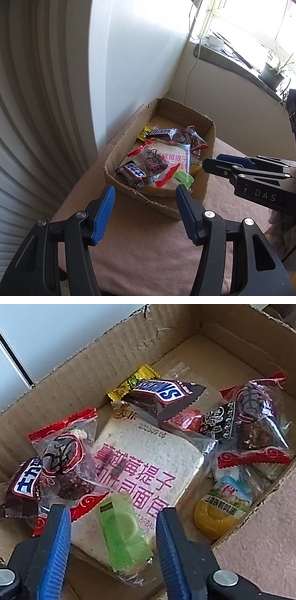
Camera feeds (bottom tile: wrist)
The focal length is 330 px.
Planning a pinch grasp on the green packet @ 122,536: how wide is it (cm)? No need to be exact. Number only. 2
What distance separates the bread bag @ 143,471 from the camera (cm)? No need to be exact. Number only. 21
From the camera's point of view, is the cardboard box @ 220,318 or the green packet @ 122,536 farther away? cardboard box
